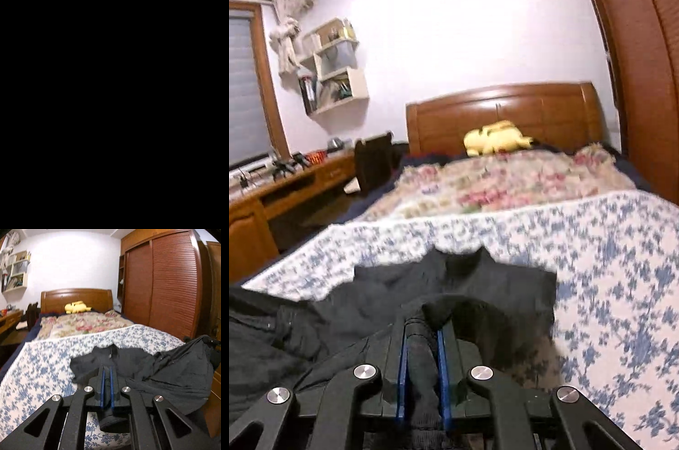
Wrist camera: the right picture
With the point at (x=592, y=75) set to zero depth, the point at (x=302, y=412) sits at -59.0 inches.
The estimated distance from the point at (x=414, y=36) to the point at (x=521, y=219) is 65.5 inches.
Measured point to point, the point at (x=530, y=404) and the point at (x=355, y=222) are 46.1 inches apart.
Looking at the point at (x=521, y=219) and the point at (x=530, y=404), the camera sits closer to the point at (x=530, y=404).
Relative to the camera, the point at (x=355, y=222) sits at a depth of 45.3 inches.
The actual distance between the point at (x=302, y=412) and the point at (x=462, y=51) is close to 81.5 inches.
